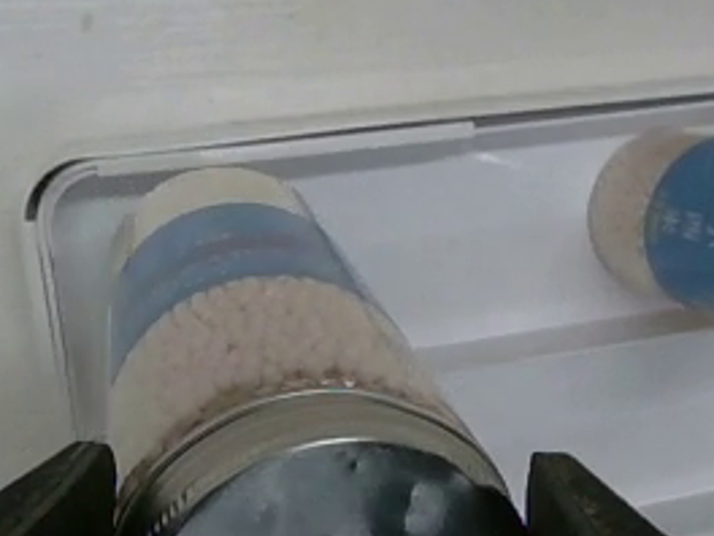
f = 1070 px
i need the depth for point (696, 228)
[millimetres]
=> ~327 millimetres
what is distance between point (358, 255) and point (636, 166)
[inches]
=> ~4.0 inches
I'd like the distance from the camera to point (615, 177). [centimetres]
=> ~38.2 centimetres
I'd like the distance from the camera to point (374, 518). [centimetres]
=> ~13.6 centimetres
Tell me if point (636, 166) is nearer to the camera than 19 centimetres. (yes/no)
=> No
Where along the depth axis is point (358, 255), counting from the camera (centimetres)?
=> ~37.4 centimetres
